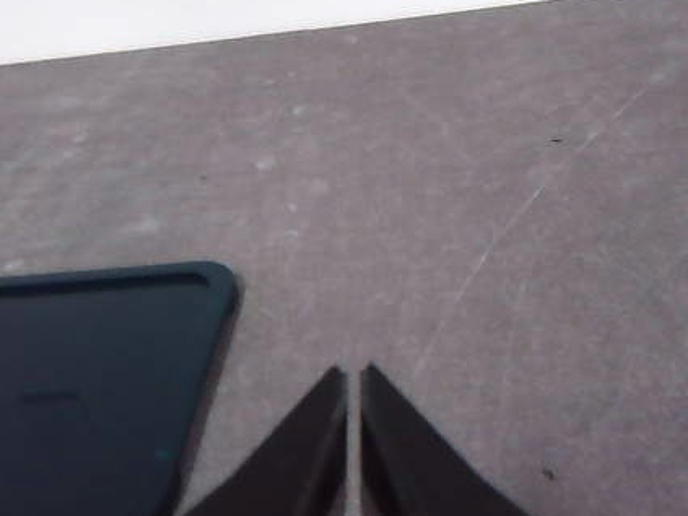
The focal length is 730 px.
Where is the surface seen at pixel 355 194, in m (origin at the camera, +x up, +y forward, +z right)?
(0.037, 0.431, 0.007)

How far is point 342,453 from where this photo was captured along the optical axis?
0.323 ft

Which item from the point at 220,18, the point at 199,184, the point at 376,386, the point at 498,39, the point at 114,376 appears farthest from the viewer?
the point at 220,18

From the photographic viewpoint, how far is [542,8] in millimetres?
663

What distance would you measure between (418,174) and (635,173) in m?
0.12

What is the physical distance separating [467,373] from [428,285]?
0.06 m

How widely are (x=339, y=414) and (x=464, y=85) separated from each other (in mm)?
471

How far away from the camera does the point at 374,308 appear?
34.2 cm

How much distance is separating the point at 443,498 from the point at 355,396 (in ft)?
0.66

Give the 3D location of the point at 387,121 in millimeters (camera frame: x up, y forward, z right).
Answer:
(95, 507, 31)

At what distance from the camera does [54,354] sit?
334 millimetres

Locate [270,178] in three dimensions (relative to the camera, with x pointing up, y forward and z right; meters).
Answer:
(0.050, 0.460, -0.046)

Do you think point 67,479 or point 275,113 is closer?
point 67,479

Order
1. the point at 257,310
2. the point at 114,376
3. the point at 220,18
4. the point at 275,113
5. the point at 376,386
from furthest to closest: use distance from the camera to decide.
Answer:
the point at 220,18
the point at 275,113
the point at 257,310
the point at 114,376
the point at 376,386

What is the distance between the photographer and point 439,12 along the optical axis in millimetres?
687

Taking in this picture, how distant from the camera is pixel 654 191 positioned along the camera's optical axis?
1.287 ft

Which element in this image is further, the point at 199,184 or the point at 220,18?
the point at 220,18

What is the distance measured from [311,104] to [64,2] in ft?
0.99

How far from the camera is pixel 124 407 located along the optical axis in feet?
0.99

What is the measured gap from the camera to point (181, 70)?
0.64 m

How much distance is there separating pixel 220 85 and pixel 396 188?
0.24m

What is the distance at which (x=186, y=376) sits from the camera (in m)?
0.31

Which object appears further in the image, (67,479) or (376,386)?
(67,479)
